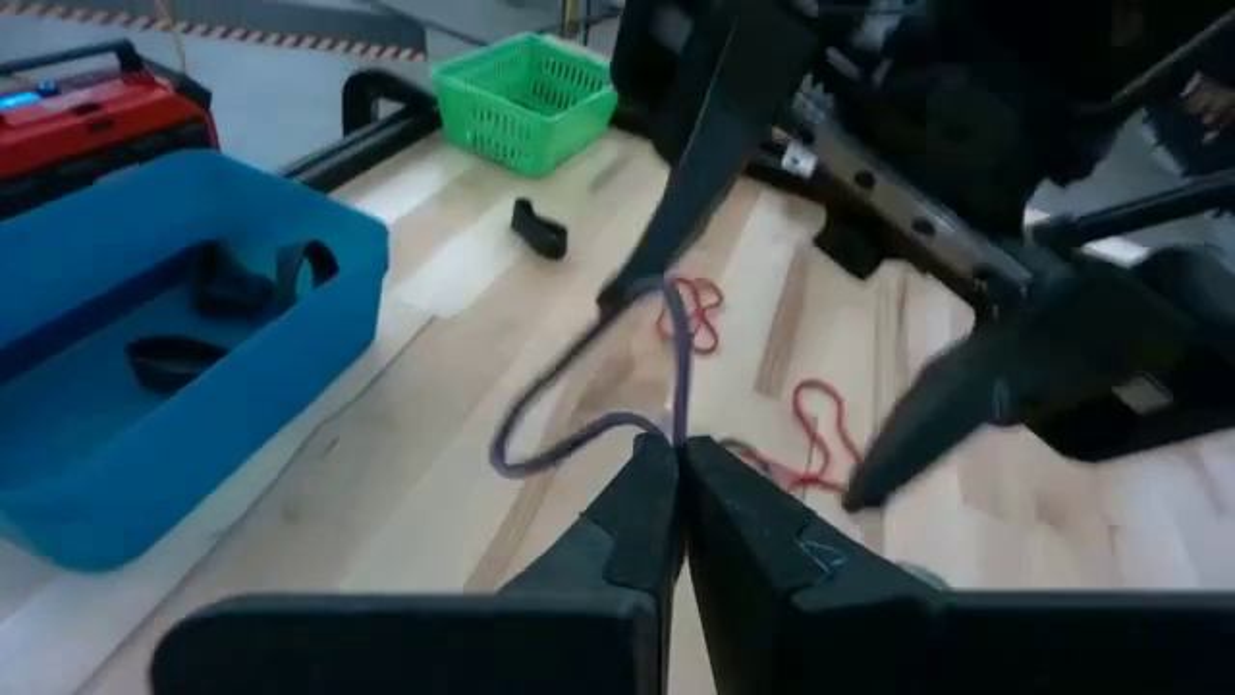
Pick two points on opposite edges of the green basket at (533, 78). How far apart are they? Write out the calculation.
Physical span ≈ 14.3 cm
Edges: (440, 63), (601, 134)
Span in the image = √((601 - 440)² + (134 - 63)²) = 176 px
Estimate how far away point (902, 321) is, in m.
0.467
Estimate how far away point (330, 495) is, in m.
0.273
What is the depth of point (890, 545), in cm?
31.7
